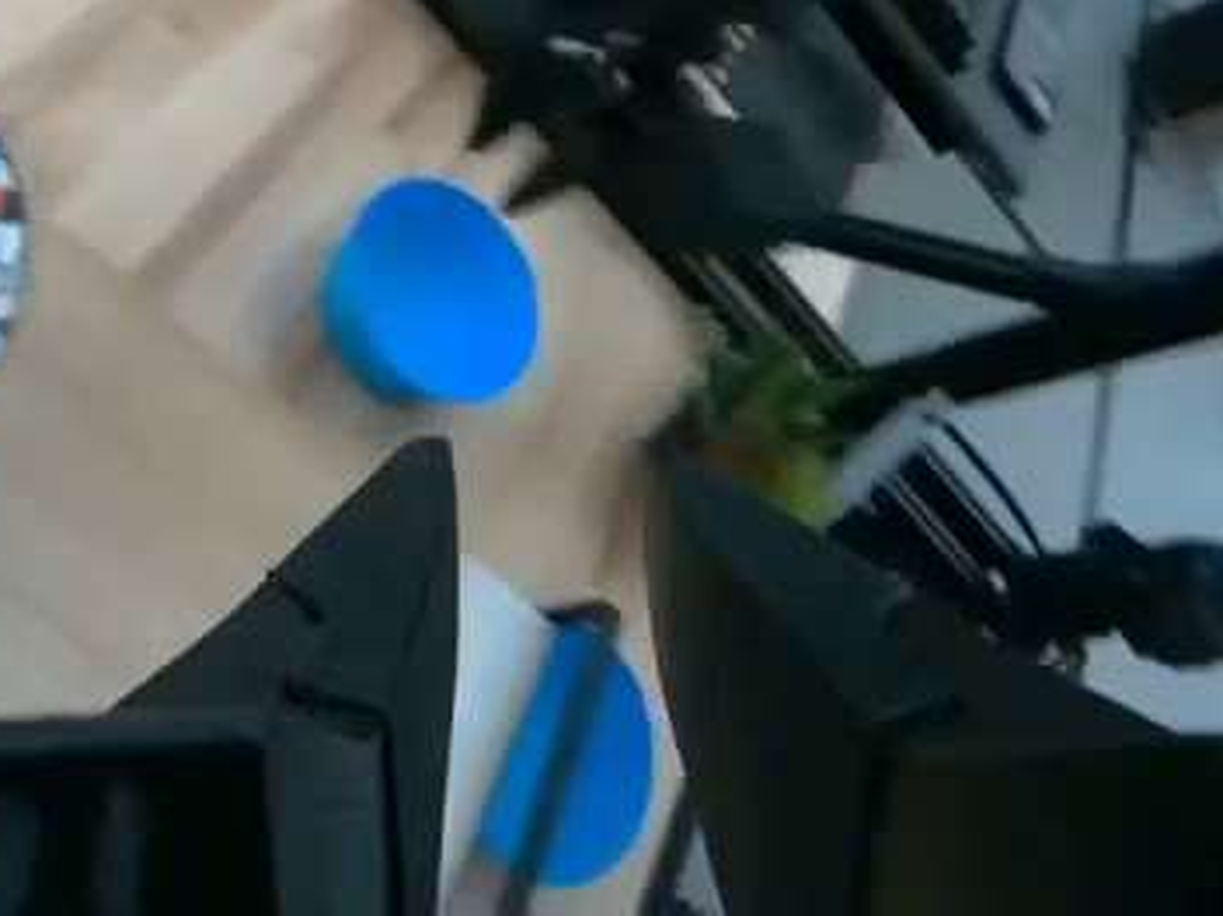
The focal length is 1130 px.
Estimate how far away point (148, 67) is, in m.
0.564
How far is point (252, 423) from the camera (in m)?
0.370
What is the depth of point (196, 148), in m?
0.566
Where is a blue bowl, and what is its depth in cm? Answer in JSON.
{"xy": [433, 287], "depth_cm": 60.6}
